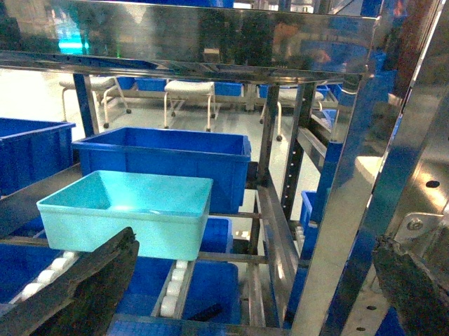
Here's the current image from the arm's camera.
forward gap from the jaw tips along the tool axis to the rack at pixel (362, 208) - 0.134 m
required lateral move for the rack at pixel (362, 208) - right
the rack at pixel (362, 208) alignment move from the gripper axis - right: 0.112 m, then down: 0.089 m
